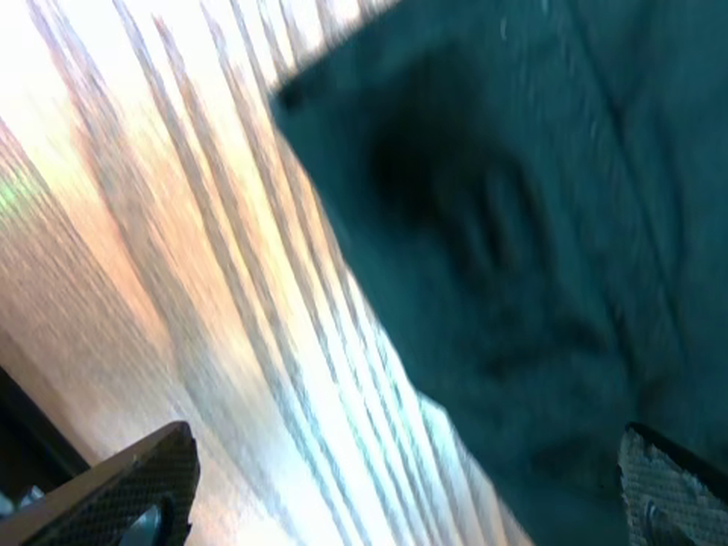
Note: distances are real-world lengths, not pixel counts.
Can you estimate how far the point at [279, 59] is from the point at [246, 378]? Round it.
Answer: ~9 cm
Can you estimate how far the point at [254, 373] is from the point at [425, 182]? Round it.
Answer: ~8 cm
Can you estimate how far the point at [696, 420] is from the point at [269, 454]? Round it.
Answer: ~13 cm
